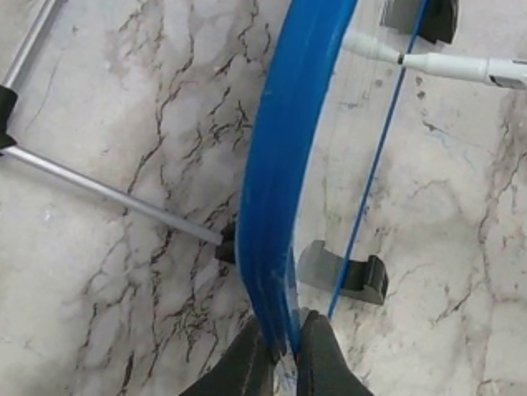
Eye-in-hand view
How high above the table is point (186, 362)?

0 cm

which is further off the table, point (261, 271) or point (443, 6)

Point (261, 271)

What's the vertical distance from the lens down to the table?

26 cm

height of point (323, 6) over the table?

18 cm

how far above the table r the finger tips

12 cm

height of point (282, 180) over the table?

17 cm

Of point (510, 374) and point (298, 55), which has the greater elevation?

Point (298, 55)

